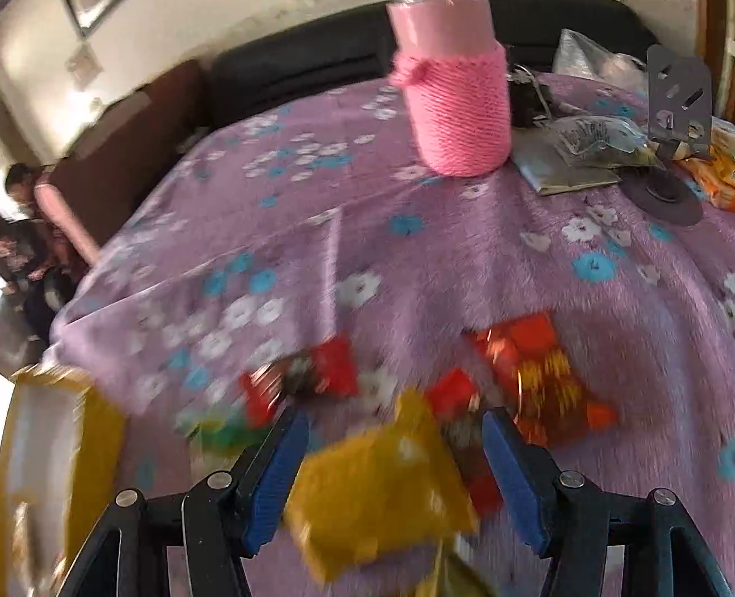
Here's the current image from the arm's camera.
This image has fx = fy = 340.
1. is the spot at (386, 160) nearer to camera compared to the spot at (148, 234)
Return JSON.
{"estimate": true}
2. distance from camera to the spot at (425, 372)? Use millimeters. Return JSON.
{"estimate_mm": 165}
3. I want to know how far the spot at (342, 141) is from the camera. Use millimeters. Return JSON.
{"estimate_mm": 348}
